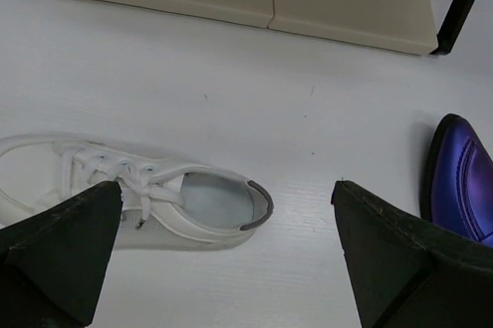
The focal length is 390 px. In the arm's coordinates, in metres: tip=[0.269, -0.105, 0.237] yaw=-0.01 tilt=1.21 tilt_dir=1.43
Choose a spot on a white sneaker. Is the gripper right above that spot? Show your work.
White sneaker: at (182, 204)
Spot straight below the gripper: (164, 226)
Offset right in the image ≈ 0.012 m
Offset up in the image ≈ 0.017 m
Image right, in the arm's axes = (cos(yaw), sin(yaw)) = (cos(-0.01), sin(-0.01)) = (1.000, -0.010)
Image up, in the arm's axes = (-sin(yaw), cos(yaw)) = (0.010, 1.000)
Move = offset right × image right + offset up × image up = 0.012 × (1.000, -0.010) + 0.017 × (0.010, 1.000) = (0.012, 0.017) m
Target = tip + move = (0.269, -0.105) + (0.012, 0.017) = (0.281, -0.088) m
Length of the move = √(0.012² + 0.017²) = 0.021 m
Lined up (within 0.02 m)? 0.021 ≥ 0.02, so no
